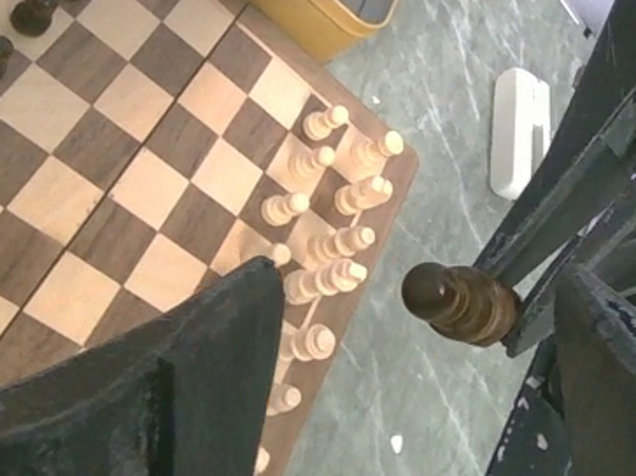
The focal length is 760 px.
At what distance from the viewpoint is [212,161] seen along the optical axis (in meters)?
0.397

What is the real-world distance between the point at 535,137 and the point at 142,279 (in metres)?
0.319

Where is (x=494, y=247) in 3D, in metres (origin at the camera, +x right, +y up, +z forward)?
(0.044, -0.002, 0.185)

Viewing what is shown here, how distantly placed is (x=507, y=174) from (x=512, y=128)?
0.037 m

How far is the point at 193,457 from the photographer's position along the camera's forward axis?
10.1 cm

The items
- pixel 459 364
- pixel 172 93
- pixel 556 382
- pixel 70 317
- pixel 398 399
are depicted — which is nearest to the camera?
pixel 70 317

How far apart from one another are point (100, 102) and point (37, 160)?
0.041m

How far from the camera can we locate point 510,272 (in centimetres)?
18.4

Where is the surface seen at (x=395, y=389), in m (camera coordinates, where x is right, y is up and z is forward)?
(0.048, -0.091, 0.465)

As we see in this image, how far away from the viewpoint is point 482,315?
0.548 ft

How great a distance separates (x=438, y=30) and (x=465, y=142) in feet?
0.290

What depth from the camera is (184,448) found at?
98 mm

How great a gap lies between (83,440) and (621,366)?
0.191 feet

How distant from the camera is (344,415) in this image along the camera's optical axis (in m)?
0.442

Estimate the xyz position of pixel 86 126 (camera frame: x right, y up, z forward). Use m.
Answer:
(-0.103, 0.051, 0.363)

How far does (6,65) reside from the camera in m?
0.343

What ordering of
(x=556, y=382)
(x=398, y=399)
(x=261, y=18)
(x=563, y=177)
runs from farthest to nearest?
(x=556, y=382) > (x=398, y=399) > (x=261, y=18) > (x=563, y=177)

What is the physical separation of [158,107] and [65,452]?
33.1cm

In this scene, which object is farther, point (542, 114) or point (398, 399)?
point (542, 114)

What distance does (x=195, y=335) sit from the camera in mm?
105

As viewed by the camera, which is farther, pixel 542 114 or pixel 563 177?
pixel 542 114

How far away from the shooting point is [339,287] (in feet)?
1.225

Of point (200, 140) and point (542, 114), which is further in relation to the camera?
point (542, 114)
